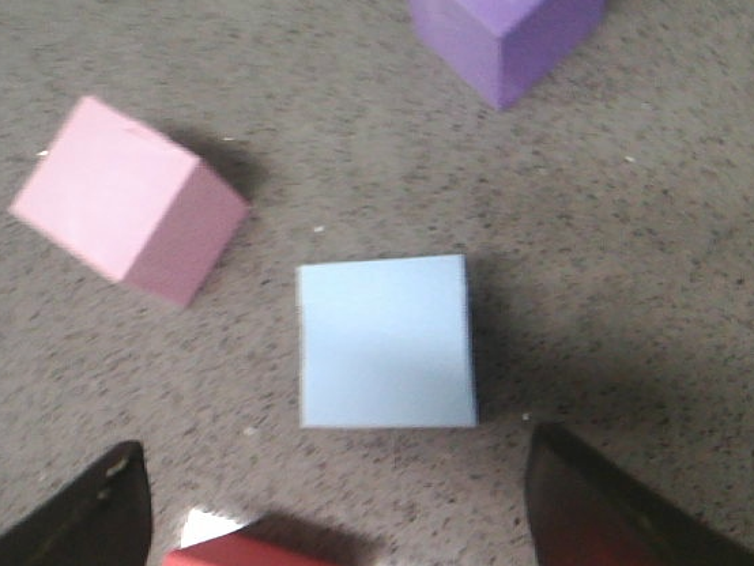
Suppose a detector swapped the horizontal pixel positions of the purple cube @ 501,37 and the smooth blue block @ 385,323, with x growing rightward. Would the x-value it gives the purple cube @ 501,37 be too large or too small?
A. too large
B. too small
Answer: B
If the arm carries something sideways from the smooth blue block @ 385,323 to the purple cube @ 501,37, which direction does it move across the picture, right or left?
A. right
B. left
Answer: A
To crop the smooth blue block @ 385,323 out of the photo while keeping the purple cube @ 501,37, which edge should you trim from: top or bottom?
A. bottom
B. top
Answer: A
